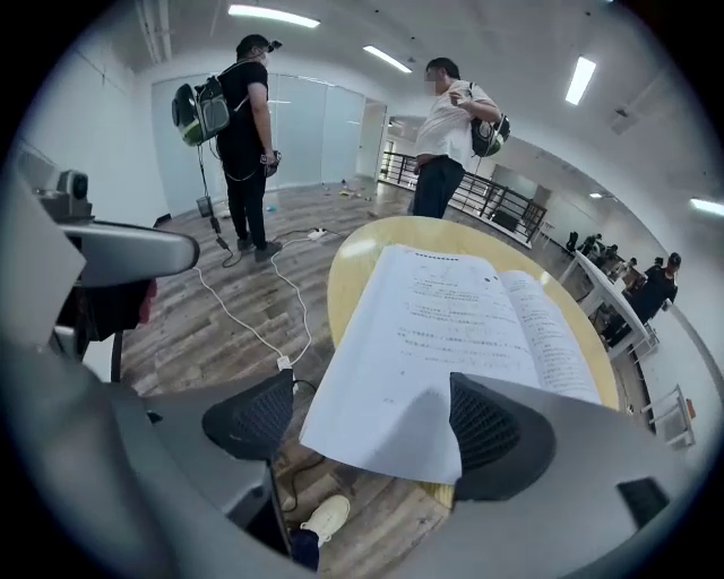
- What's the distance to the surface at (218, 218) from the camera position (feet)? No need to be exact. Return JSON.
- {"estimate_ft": 6}
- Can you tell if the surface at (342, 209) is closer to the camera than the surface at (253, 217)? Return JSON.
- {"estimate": false}
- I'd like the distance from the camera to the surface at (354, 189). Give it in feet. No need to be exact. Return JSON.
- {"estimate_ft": 12}
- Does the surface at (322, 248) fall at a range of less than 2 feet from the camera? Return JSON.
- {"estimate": false}
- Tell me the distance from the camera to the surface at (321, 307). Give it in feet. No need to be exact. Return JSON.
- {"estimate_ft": 3}
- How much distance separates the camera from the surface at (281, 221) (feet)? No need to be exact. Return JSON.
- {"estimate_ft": 6}
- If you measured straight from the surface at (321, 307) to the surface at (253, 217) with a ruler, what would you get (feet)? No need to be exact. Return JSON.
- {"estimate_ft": 3}
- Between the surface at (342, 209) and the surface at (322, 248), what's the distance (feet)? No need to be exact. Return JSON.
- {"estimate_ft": 4}
